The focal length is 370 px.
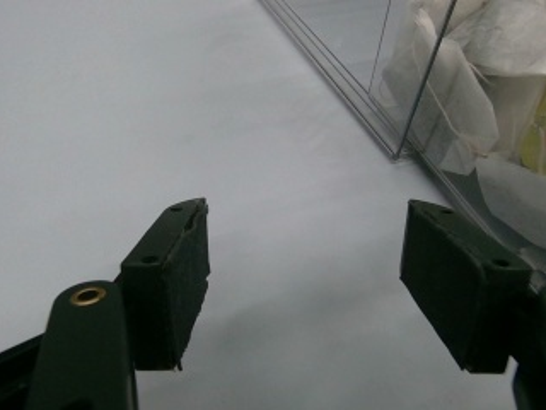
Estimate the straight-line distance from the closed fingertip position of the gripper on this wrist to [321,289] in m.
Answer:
0.026

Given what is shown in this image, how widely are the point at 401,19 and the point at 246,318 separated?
0.395 ft

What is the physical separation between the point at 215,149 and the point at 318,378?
10.5 centimetres

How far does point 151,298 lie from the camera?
0.211 ft

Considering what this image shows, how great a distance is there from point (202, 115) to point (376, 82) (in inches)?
3.71

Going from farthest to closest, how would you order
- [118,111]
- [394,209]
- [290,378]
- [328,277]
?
1. [118,111]
2. [394,209]
3. [328,277]
4. [290,378]

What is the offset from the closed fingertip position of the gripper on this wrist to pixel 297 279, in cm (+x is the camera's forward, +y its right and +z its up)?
(1.5, 0.0, -1.8)

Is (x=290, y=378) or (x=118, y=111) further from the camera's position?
(x=118, y=111)

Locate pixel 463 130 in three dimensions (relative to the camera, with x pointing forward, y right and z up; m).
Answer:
(0.132, 0.068, 0.026)

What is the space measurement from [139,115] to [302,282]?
118 mm

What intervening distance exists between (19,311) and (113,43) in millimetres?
174

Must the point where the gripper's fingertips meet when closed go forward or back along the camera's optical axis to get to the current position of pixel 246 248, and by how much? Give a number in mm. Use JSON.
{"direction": "forward", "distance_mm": 22}

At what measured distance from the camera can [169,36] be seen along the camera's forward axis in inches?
9.20

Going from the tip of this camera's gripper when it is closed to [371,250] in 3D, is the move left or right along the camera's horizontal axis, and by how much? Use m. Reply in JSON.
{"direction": "right", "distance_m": 0.027}

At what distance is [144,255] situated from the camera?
6.7 centimetres

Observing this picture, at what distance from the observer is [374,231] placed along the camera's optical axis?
0.142m

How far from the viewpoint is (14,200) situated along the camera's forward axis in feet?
0.483

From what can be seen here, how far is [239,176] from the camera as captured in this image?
158 millimetres

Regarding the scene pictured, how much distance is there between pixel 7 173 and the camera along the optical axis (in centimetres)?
15.6

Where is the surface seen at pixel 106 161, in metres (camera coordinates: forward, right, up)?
(0.162, -0.073, 0.019)

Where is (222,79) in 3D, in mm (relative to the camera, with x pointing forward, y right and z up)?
(204, -28, 69)

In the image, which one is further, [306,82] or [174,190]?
[306,82]

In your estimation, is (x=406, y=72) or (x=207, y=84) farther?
(x=207, y=84)

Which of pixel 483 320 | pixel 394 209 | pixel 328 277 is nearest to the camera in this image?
pixel 483 320

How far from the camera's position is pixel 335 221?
0.144m

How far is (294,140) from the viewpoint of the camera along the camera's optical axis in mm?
173

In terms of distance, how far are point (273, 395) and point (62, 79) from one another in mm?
195
